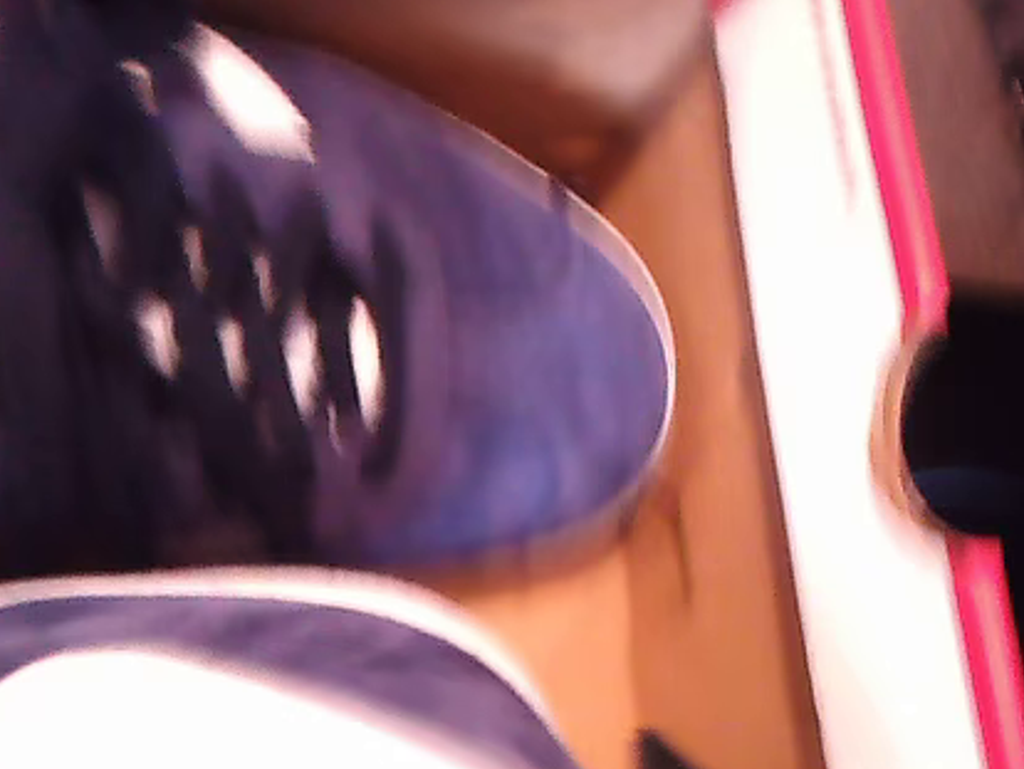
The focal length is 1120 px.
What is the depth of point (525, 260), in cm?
22.0
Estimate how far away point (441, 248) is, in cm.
20.8
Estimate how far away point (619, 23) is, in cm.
22.4
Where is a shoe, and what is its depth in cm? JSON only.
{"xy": [115, 288], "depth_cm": 15.8}
